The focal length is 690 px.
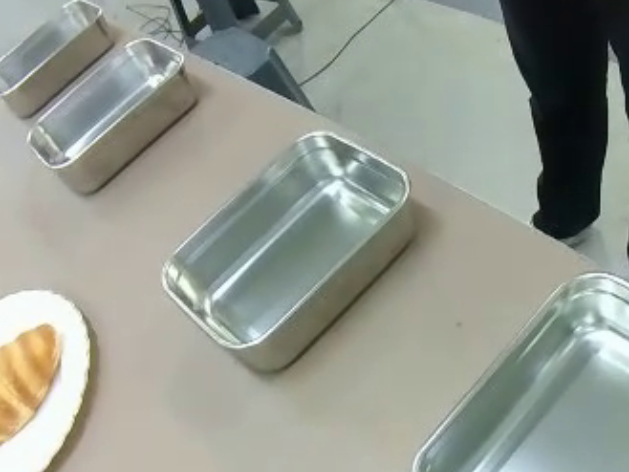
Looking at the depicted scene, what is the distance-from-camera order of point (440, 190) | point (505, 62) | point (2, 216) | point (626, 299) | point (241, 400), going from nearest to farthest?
1. point (626, 299)
2. point (241, 400)
3. point (440, 190)
4. point (2, 216)
5. point (505, 62)

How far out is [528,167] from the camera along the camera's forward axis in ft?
5.61

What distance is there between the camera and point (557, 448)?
395 mm

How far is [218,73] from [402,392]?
46.3 cm

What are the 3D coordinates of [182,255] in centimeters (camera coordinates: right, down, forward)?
(-10.5, 1.4, 54.2)

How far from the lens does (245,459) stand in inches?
18.47

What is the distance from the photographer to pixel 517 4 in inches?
38.98

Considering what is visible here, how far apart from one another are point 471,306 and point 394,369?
2.80 inches

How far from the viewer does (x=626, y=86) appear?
969mm

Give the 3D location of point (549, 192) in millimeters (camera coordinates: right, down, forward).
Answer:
(492, -99, 1395)

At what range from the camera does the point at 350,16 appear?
2.39 m

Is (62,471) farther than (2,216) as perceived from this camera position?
No

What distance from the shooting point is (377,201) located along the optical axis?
1.839 ft

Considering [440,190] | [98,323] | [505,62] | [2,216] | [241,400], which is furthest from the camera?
[505,62]

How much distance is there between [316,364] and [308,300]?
0.06 m

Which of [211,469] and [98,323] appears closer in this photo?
[211,469]

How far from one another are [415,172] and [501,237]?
0.10 m

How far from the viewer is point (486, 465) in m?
0.40

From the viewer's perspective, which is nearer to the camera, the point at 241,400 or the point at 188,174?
the point at 241,400

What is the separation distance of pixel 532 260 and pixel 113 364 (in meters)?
0.35

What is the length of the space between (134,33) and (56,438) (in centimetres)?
59.9

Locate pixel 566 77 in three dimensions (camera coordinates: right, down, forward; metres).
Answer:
(0.419, -0.277, 1.096)

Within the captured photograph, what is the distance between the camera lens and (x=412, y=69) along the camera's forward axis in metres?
2.11
